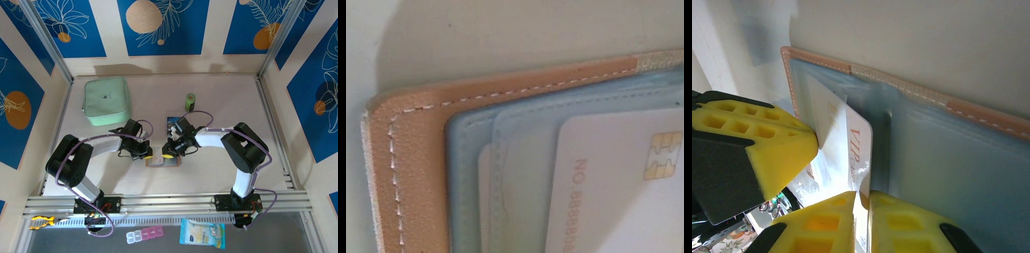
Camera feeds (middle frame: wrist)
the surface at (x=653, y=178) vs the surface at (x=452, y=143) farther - the surface at (x=653, y=178)
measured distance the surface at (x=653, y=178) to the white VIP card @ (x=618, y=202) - 1.1 centimeters
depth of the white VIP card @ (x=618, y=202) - 9.1 centimeters
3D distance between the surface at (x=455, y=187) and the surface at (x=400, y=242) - 1.4 centimeters
